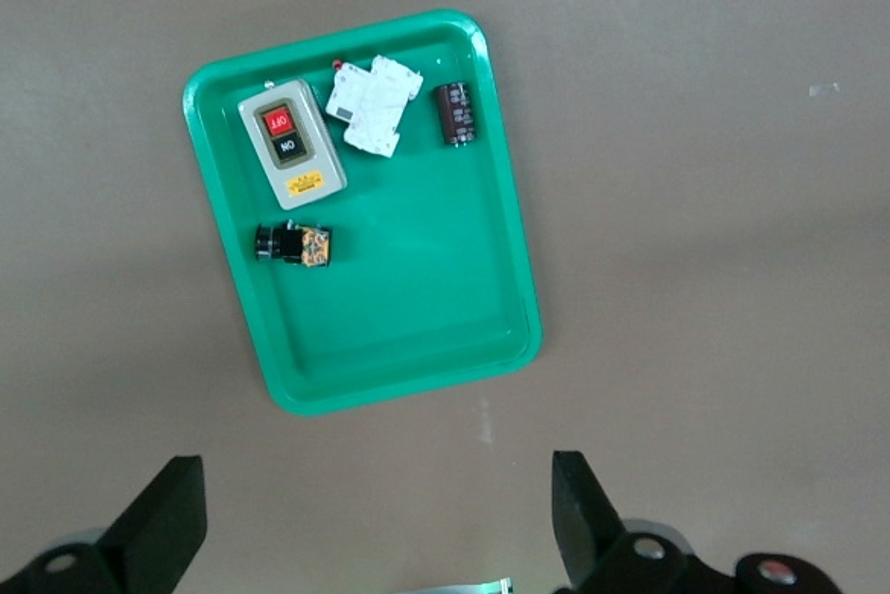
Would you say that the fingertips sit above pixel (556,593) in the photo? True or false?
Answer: True.
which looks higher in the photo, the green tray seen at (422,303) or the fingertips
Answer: The green tray seen at (422,303).
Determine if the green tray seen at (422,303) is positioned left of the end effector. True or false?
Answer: False.
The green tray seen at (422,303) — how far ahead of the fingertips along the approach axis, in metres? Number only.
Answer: 0.403
